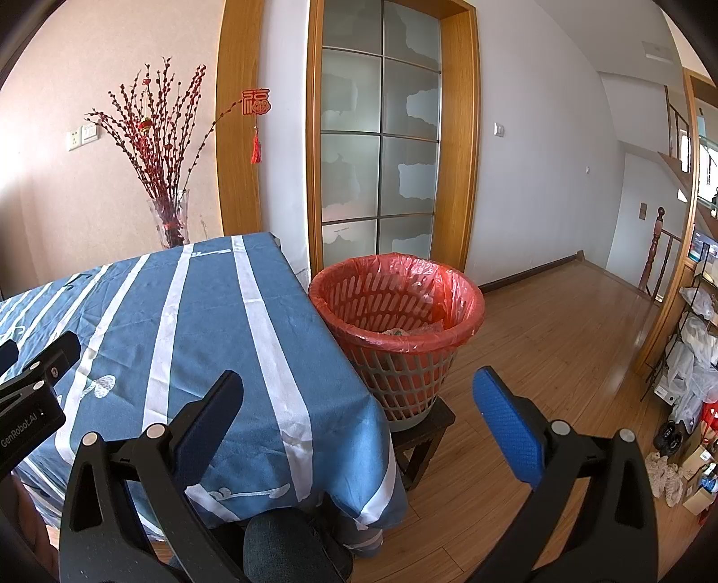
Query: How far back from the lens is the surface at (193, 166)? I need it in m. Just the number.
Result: 0.83
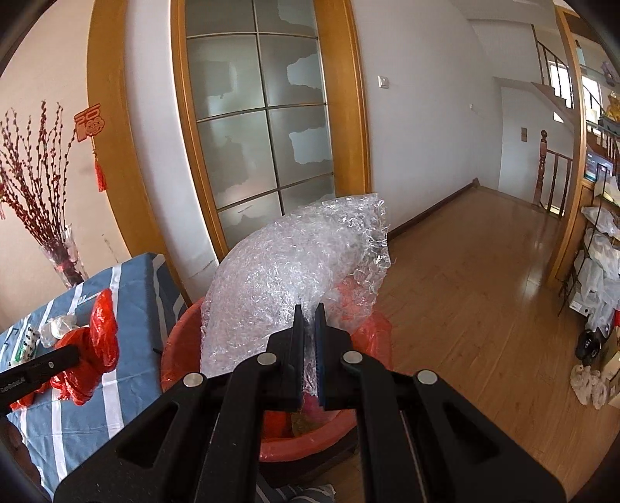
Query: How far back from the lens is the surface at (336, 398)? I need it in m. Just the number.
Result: 0.06
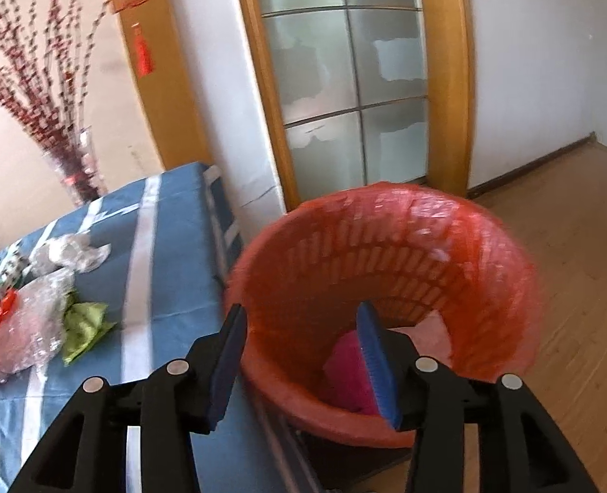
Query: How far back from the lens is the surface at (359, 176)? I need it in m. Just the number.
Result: 1.53
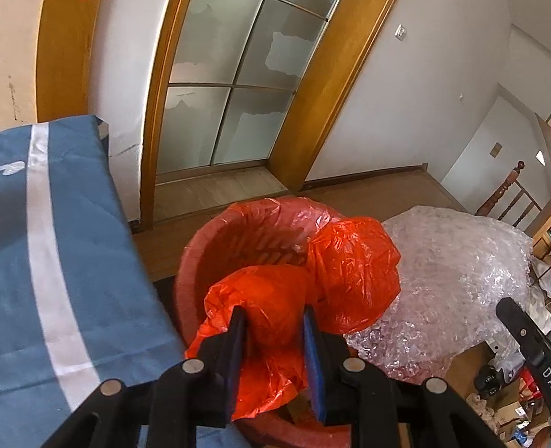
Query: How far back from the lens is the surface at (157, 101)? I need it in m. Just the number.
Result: 0.75
